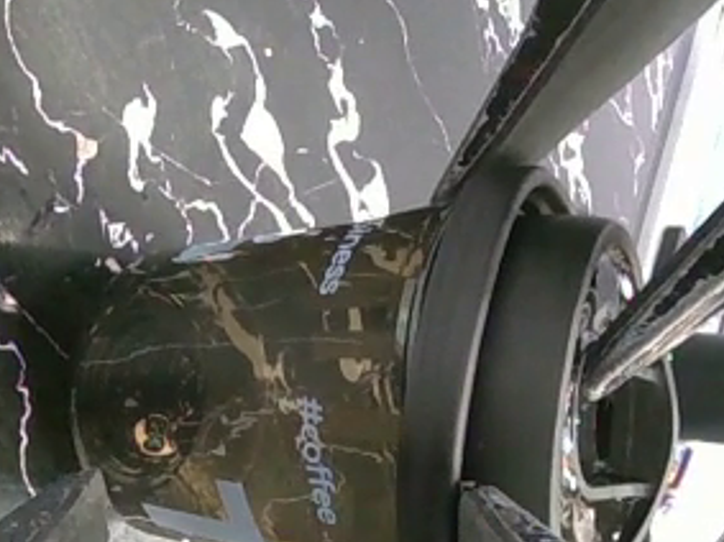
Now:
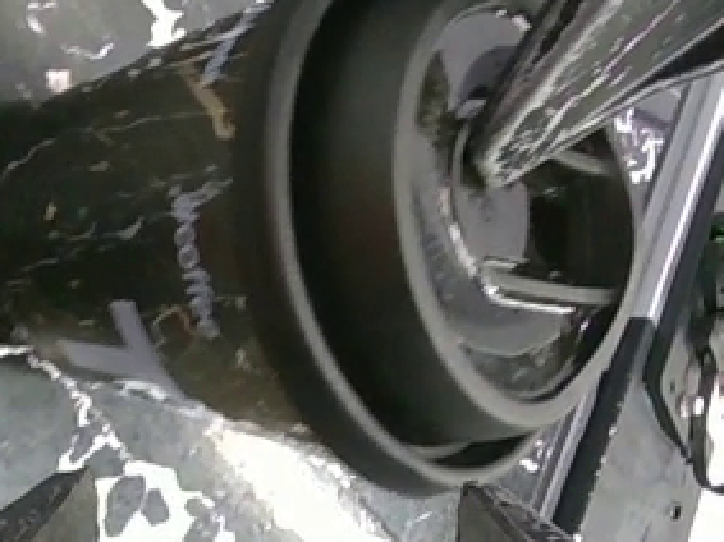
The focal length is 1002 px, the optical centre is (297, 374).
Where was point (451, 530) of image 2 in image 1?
out of view
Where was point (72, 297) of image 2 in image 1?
moved
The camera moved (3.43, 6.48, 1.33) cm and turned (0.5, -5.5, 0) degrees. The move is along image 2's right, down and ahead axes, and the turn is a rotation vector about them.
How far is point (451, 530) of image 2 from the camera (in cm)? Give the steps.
Match in image 1: out of view, so can't triangulate
Depth by eye ≈ 35.4 cm
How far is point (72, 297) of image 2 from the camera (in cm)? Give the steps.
Match in image 1: it moved, so can't triangulate
Depth by eye ≈ 17.9 cm
